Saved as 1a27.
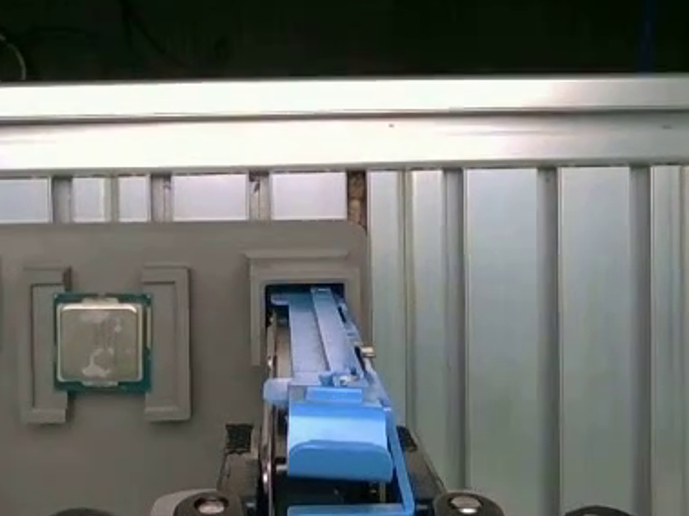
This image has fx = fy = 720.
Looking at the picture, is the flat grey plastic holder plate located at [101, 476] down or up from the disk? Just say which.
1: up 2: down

2

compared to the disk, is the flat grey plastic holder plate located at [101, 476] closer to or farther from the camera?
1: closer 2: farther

2

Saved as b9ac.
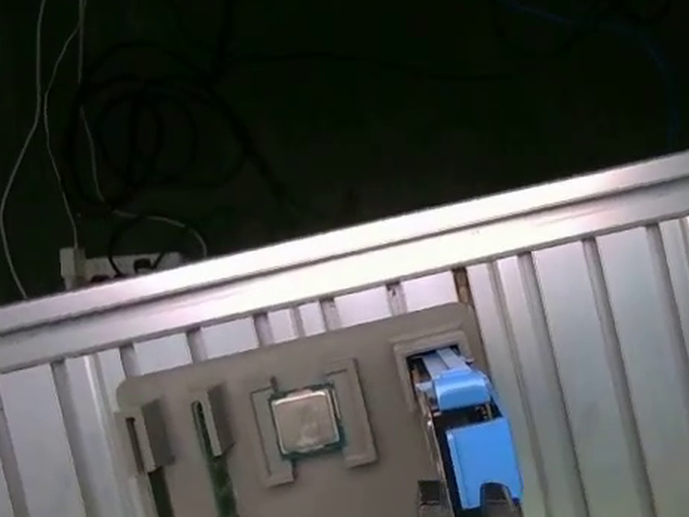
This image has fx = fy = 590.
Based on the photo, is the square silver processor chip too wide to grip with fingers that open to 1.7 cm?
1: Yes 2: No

1

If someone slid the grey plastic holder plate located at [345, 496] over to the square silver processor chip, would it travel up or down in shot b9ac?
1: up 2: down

1

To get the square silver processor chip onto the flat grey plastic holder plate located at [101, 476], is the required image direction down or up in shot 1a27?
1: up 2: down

2

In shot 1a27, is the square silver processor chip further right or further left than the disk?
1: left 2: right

1

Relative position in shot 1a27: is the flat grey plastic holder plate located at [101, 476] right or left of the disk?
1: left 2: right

1

